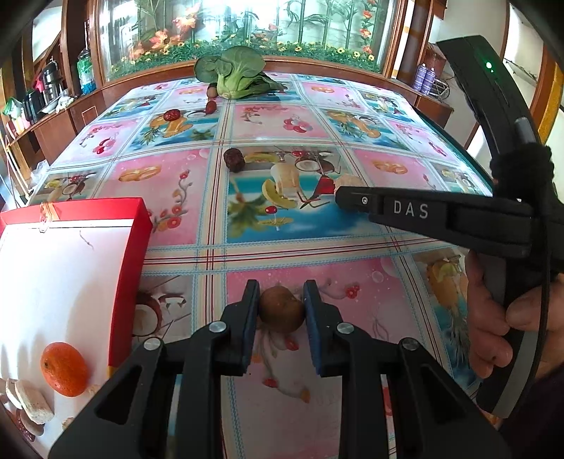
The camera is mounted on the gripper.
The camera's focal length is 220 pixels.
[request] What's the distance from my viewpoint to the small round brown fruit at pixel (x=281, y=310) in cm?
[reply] approximately 10.3 cm
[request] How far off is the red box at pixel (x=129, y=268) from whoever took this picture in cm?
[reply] approximately 10.6 cm
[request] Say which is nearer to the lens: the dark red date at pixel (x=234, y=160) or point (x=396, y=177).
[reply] the dark red date at pixel (x=234, y=160)
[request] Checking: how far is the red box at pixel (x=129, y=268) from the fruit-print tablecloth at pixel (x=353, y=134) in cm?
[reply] approximately 30.3 cm
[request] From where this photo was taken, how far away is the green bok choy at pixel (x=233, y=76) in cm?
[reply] approximately 29.3 cm
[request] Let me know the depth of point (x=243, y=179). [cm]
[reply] approximately 19.1 cm
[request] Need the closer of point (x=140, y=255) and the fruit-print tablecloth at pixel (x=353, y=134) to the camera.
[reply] point (x=140, y=255)
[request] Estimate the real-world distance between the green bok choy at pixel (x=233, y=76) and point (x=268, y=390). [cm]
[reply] approximately 40.9 cm
